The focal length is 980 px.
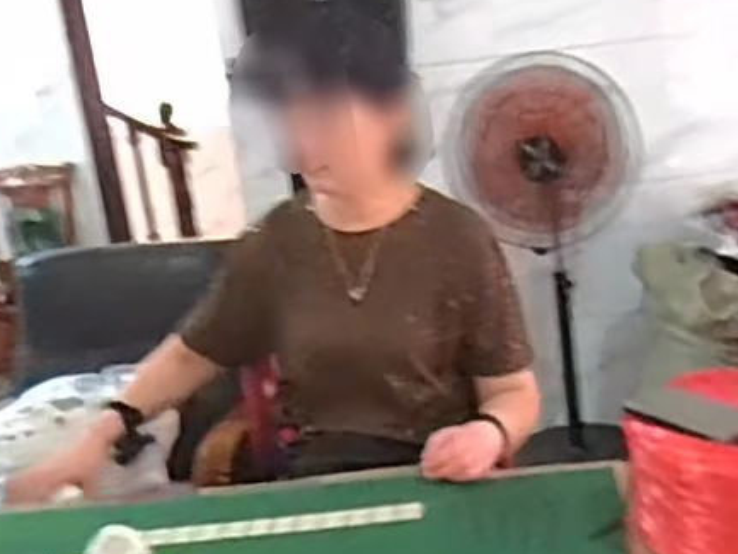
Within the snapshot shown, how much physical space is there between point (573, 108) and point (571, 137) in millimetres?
63

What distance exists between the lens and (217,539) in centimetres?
108.1

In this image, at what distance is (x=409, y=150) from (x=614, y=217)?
3.180 ft

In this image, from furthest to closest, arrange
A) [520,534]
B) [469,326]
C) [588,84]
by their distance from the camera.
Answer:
[588,84] > [469,326] > [520,534]

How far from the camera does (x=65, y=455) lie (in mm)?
1392

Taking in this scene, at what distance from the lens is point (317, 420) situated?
4.637ft

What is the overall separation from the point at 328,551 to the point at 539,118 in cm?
133.7

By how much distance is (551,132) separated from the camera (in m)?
2.15

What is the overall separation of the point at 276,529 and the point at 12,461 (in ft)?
2.28

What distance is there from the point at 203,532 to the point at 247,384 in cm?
47.5

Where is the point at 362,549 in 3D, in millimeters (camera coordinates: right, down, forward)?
(-8, 294, 1047)

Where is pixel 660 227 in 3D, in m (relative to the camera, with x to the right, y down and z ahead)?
(0.650, -0.112, 2.155)

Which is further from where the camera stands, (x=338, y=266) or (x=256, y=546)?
(x=338, y=266)

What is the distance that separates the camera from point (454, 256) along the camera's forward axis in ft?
4.43

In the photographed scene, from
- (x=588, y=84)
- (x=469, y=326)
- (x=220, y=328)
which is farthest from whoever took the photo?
(x=588, y=84)

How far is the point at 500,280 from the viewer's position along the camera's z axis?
134.6 cm

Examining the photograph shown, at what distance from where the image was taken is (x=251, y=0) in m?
2.43

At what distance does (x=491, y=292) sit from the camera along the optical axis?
52.90 inches

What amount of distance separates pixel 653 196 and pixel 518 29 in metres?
0.56

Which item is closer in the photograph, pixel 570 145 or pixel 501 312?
pixel 501 312

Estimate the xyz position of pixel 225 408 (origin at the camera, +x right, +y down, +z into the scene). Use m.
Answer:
(-0.225, 0.208, 1.568)

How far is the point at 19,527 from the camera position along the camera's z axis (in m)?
1.15

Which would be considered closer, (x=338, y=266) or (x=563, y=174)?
(x=338, y=266)
